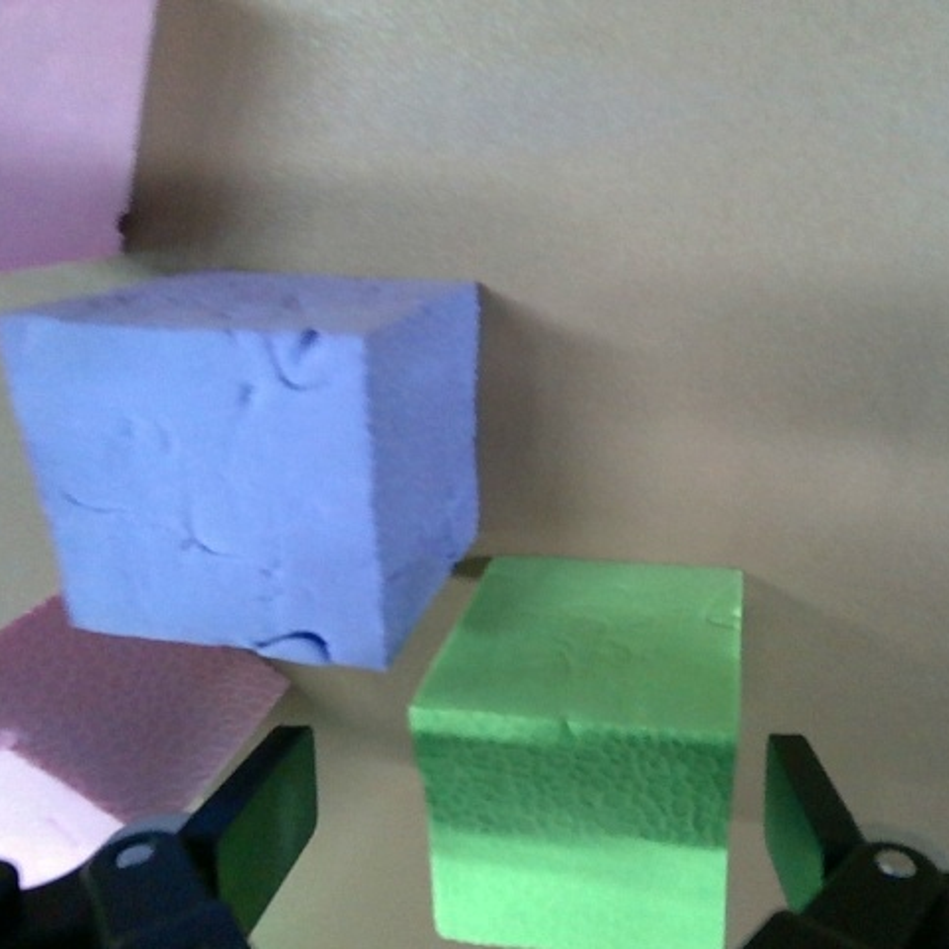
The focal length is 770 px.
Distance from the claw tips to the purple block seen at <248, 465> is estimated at 0.089 m.
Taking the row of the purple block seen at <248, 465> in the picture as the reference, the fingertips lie below it.
